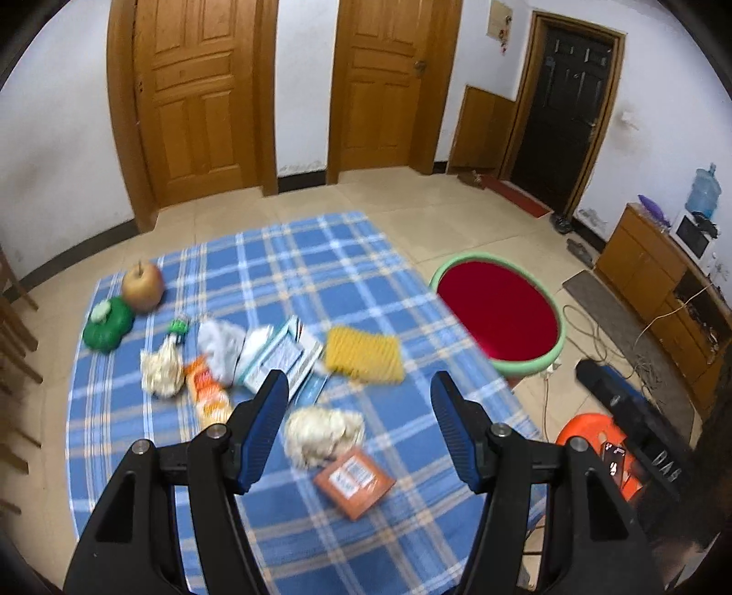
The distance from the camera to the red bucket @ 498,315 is 55.4 centimeters.
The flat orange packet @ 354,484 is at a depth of 17.4 centimeters.
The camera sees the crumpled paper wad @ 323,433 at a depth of 19.8 centimeters.
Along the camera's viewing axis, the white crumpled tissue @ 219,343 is 23.0 centimeters out.
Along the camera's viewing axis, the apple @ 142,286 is 29.0 centimeters out.
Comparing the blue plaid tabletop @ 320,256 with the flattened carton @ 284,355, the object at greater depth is the blue plaid tabletop.
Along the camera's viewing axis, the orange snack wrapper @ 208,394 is 23.5 centimeters out.
